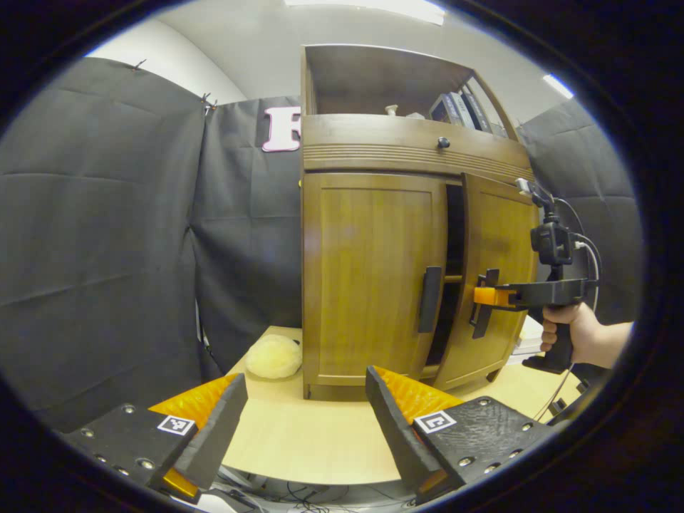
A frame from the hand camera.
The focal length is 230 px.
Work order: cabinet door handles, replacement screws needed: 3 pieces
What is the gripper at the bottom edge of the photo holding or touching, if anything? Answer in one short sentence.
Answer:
The gripper at the bottom edge isn't holding or touching anything.
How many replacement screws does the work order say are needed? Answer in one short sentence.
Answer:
The work order says 3 replacement screws are needed.
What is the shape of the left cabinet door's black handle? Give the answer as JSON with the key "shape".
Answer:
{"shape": "long rectangle"}
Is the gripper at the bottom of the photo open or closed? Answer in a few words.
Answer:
It is open.
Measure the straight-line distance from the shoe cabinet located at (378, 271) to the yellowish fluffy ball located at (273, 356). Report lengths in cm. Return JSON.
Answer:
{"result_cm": 44.4}
